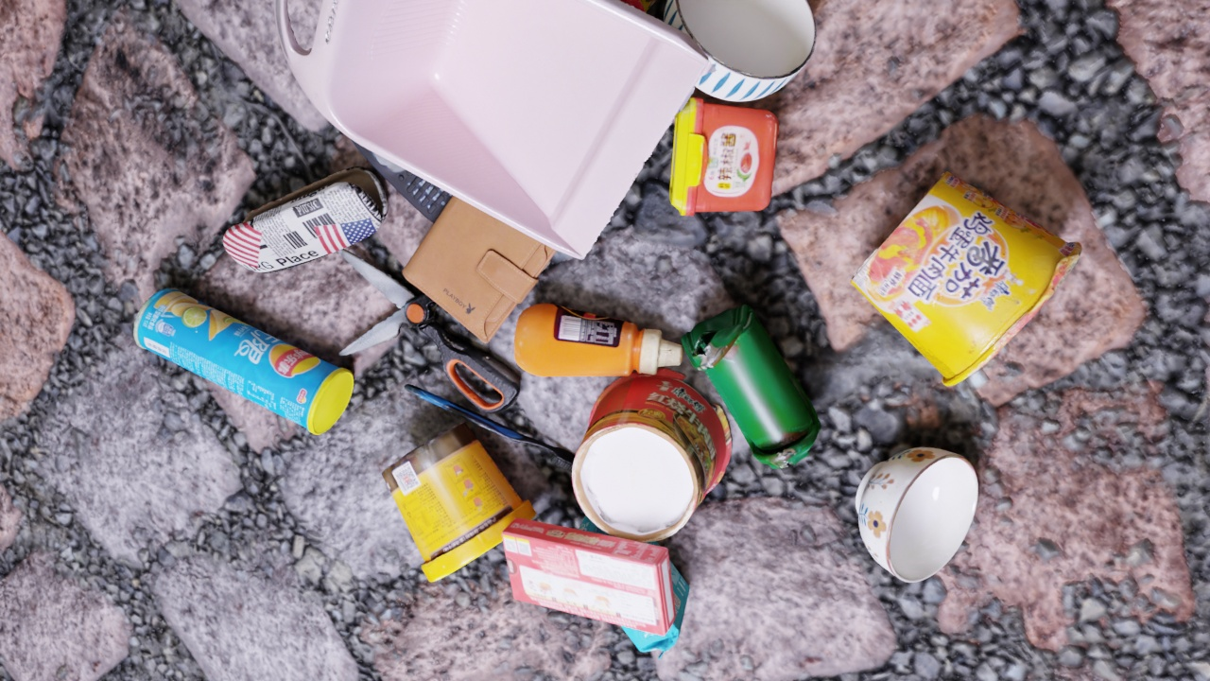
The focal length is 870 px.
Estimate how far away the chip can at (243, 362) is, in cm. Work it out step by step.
Edge pixels: (141, 308), (344, 410)
Real size across the line of sight: about 23.0 cm
Size in pixels = sqrt((344 - 141)^2 + (410 - 308)^2) = 227 px
Distance from the camera = focal length * real size / size in pixels = 870 * 23.0 / 227 = 88.1 cm
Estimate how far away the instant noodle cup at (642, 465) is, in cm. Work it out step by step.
Edge pixels: (660, 368), (659, 540)
Real size across the line of sight: about 15.2 cm
Size in pixels = sqrt((660 - 659)^2 + (540 - 368)^2) = 172 px
Distance from the camera = focal length * real size / size in pixels = 870 * 15.2 / 172 = 76.9 cm
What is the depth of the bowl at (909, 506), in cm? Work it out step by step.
Edge pixels: (918, 447), (918, 582)
Real size across the line of sight: about 11.4 cm
Size in pixels = 582 - 447 = 135 px
Distance from the camera = focal length * real size / size in pixels = 870 * 11.4 / 135 = 73.5 cm
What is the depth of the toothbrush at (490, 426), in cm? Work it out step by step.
Edge pixels: (408, 384), (572, 461)
Real size across the line of sight: about 17.5 cm
Size in pixels = sqrt((572 - 408)^2 + (461 - 384)^2) = 181 px
Distance from the camera = focal length * real size / size in pixels = 870 * 17.5 / 181 = 84.1 cm
